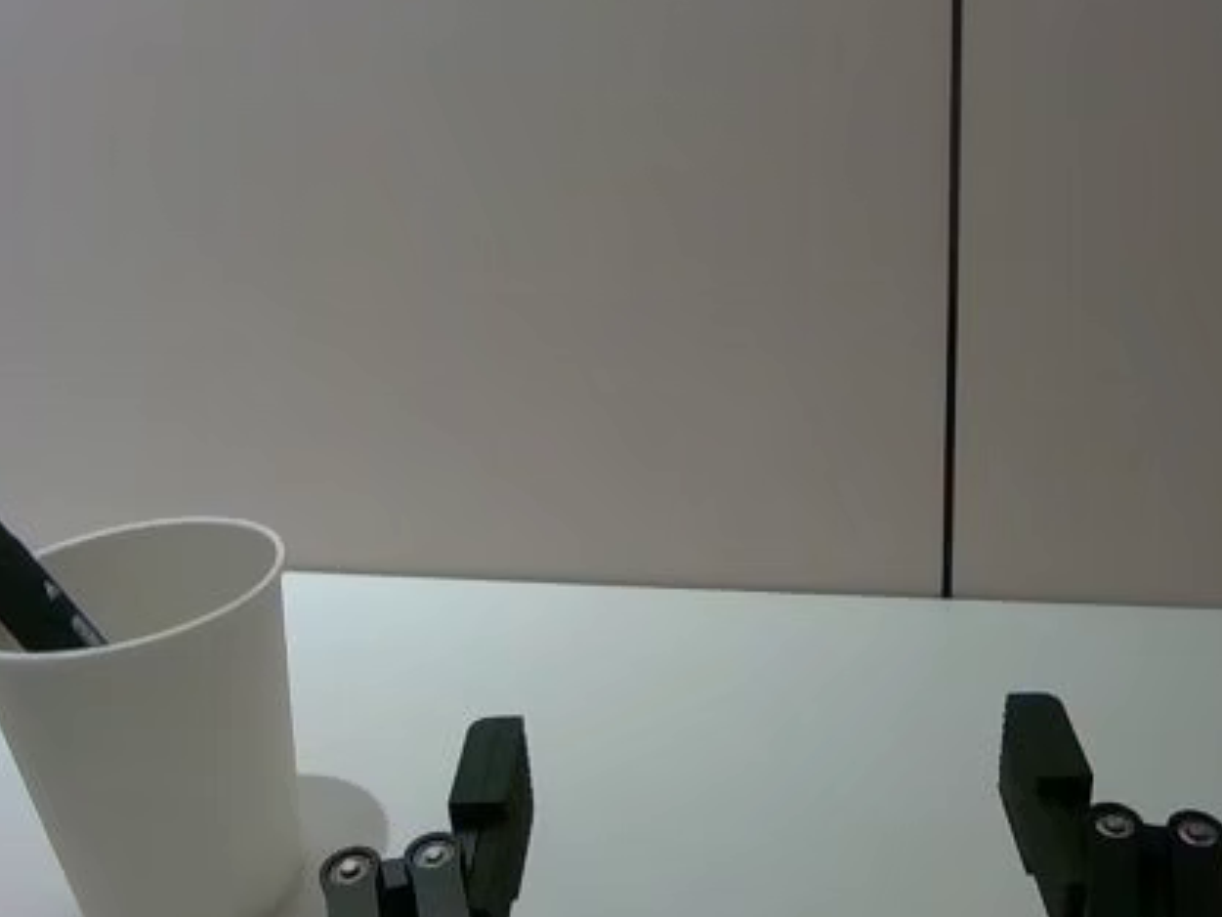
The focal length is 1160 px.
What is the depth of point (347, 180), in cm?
51.4
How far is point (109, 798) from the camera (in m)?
0.313
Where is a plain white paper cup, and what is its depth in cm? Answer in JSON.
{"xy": [147, 739], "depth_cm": 30.9}
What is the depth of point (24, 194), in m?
0.532
